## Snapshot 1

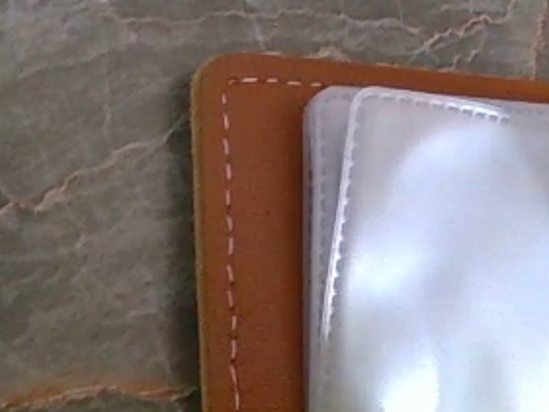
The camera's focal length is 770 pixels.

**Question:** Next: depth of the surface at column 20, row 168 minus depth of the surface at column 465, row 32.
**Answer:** -2.9 centimeters.

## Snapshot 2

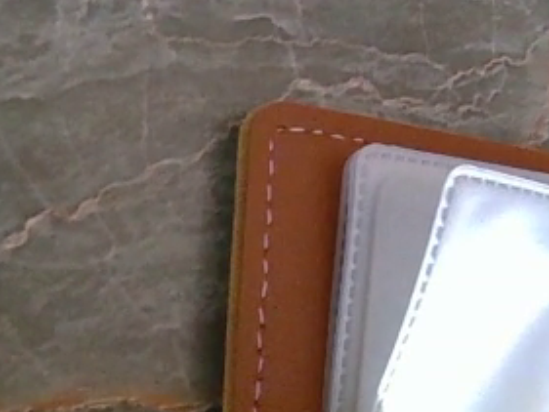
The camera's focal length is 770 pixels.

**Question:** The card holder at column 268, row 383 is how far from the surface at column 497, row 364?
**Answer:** 3.2 centimeters.

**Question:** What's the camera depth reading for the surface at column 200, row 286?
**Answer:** 9.6 centimeters.

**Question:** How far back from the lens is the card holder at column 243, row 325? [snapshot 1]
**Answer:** 9.0 centimeters.

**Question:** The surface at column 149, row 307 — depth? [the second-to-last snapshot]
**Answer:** 9.3 centimeters.

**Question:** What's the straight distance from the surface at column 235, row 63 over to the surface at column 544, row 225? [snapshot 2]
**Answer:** 4.8 centimeters.

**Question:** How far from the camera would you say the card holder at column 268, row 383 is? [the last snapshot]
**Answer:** 9.2 centimeters.

